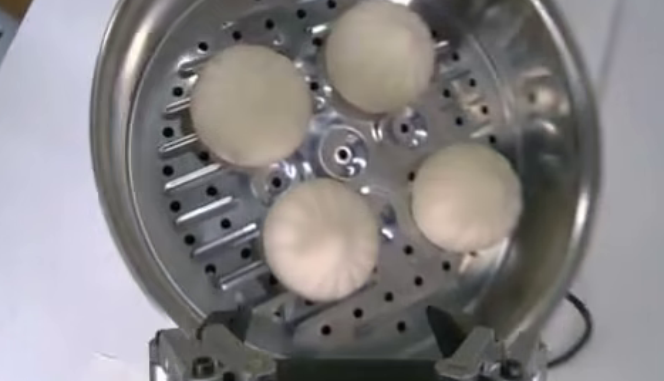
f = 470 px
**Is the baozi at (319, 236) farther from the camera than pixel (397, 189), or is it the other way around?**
Pixel (397, 189)

